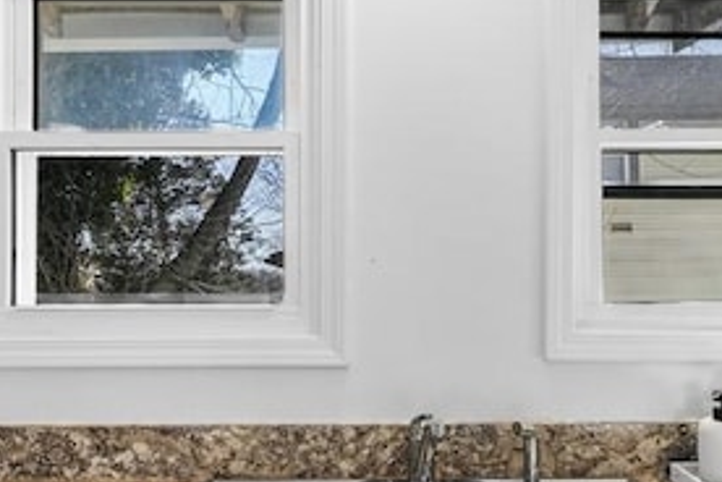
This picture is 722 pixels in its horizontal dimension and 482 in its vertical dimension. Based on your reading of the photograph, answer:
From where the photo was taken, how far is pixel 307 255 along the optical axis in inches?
64.8

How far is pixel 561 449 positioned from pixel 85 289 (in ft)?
3.44

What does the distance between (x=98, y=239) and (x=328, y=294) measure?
54 cm

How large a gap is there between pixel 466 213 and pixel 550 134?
23 cm

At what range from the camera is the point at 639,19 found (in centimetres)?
174

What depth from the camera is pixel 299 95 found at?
1755 millimetres

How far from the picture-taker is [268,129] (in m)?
1.76

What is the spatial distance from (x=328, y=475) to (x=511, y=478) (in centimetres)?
36

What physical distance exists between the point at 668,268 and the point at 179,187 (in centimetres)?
106

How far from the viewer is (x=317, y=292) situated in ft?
5.32

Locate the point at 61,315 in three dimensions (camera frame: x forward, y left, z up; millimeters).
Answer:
(1707, 606, -155)

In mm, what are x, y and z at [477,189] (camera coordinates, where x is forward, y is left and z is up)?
(1606, -237, 101)

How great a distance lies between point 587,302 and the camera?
5.41 feet

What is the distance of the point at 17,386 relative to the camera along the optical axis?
1.66m

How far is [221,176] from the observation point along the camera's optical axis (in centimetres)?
177

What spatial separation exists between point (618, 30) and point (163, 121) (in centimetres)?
101

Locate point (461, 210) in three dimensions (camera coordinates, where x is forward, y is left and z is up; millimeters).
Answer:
(1606, -206, 59)

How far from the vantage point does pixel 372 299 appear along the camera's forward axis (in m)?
1.61
